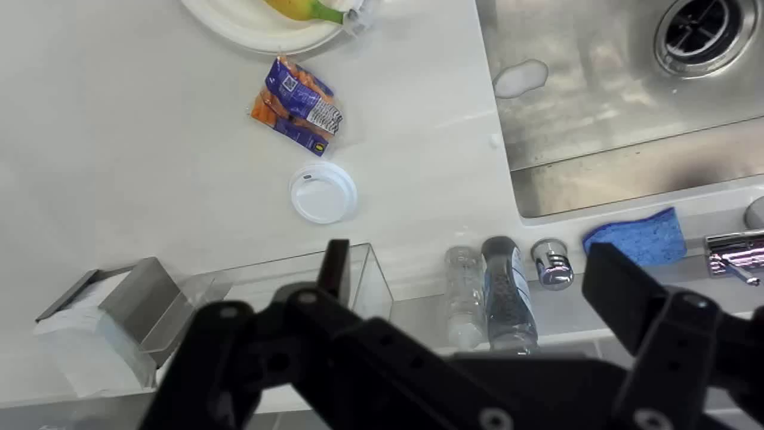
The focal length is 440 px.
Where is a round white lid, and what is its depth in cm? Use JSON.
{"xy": [323, 192], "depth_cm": 56.3}
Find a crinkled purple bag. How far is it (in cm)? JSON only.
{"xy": [304, 104], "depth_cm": 47.4}
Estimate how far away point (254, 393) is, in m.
0.112
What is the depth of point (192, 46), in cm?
49.5
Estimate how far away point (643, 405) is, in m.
0.072
